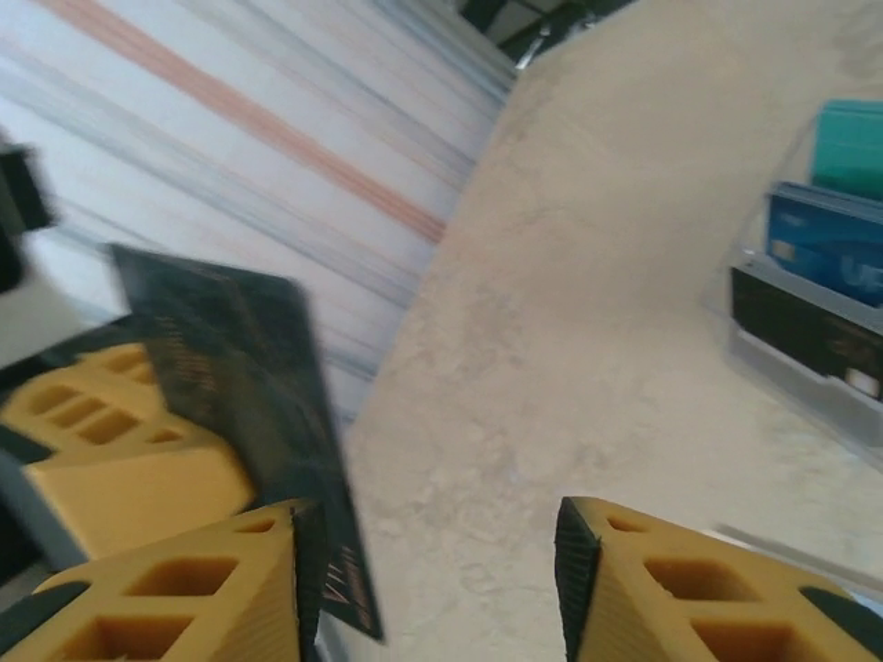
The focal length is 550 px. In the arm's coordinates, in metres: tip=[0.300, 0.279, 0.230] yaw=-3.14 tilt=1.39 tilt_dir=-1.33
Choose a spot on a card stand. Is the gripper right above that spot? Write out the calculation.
Card stand: at (803, 370)
Going straight down, the gripper lands: below the picture
Offset right in the picture ≈ 0.028 m
Offset up in the picture ≈ 0.113 m
Picture right, in the arm's axes = (cos(yaw), sin(yaw)) = (cos(-3.14), sin(-3.14)) = (-1.000, -0.002)
Picture up, in the arm's axes = (-sin(yaw), cos(yaw)) = (0.002, -1.000)
Move = offset right · picture right + offset up · picture up = 0.028 · (-1.000, -0.002) + 0.113 · (0.002, -1.000) = (-0.028, -0.113) m
Goal = tip + move = (0.300, 0.279) + (-0.028, -0.113) = (0.272, 0.166) m
Length of the move = √((-0.028)² + (-0.113)²) = 0.116 m
Lined up (within 0.02 m)? 0.116 ≥ 0.02, so no
